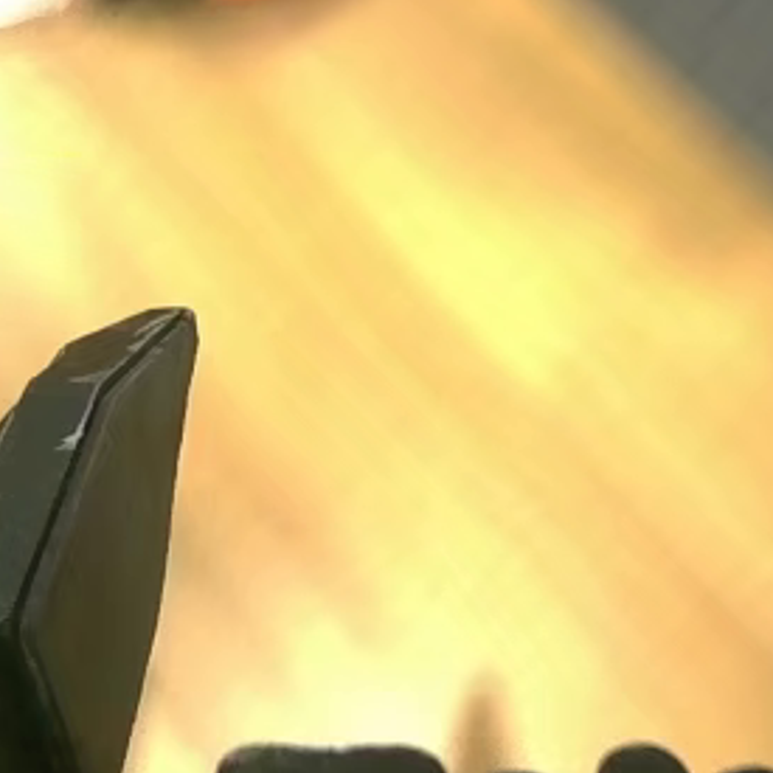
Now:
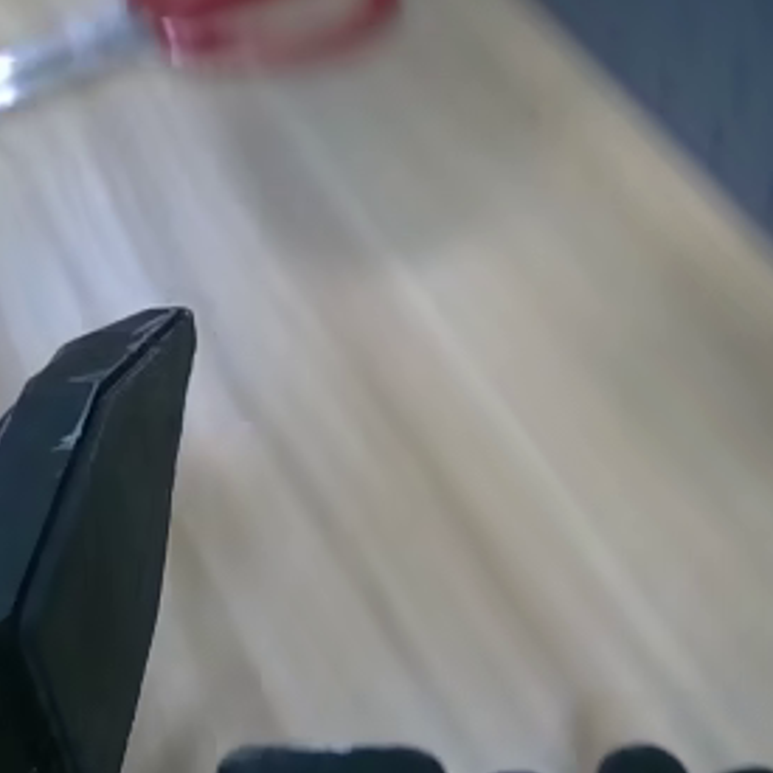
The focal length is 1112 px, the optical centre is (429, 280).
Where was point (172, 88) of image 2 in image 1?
out of view
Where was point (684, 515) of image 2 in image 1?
[538, 247]
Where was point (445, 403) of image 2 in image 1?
[334, 170]
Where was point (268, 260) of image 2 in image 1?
[160, 56]
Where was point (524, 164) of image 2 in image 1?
out of view
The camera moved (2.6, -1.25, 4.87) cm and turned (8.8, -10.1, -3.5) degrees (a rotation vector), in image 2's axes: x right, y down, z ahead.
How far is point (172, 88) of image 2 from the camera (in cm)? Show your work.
In image 1: out of view, so can't triangulate
Depth by eye: about 35.2 cm
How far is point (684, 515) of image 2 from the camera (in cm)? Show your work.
In image 1: (538, 247)
Lens distortion: small
Without the rotation = (538, 247) rotated by (-8.8, 10.1, 3.5) degrees = (740, 434)
Shift in y = 434 - 515 = -81 px
Pixels from centre = 434 - 280 = 154 px
Depth = (focal length * move down - pixels from centre * move ahead) / shift = (1112 * (-1.25) - 154 * 4.87) / (-81) = (-1390 - 749.98) / (-81) = -2139.98 / (-81) = 26.4 cm
